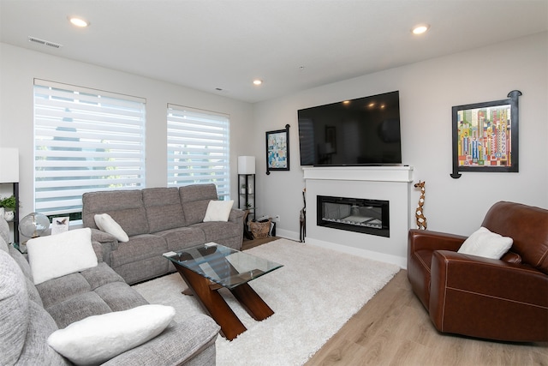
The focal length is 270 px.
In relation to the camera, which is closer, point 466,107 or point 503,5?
point 503,5

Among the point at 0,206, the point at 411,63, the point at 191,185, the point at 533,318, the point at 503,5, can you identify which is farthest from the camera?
the point at 191,185

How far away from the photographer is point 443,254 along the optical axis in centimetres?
202

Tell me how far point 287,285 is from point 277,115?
3211 millimetres

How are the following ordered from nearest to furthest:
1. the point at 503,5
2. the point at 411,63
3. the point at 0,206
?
the point at 503,5 < the point at 0,206 < the point at 411,63

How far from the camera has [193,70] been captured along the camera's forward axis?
3703 millimetres

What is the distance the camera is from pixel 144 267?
3016 millimetres

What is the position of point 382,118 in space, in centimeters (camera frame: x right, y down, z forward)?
(141, -84, 358)

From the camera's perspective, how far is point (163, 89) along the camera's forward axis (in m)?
4.20

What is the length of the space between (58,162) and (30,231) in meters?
0.89

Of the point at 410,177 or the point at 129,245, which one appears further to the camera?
the point at 410,177

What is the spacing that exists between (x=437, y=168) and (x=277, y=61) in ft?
7.79

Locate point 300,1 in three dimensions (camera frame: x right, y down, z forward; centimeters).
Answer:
(21, -144, 218)

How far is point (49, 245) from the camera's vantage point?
2.20 metres

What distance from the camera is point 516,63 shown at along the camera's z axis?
2855 millimetres

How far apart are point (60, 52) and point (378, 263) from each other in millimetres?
4609

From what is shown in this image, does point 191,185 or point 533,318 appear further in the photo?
point 191,185

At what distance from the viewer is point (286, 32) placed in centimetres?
266

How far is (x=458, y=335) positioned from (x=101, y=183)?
4.14 m

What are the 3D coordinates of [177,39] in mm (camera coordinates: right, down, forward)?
(-976, -1457, 2785)

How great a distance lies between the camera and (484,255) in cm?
212

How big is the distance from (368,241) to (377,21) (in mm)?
2720

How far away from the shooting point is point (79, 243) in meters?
2.34
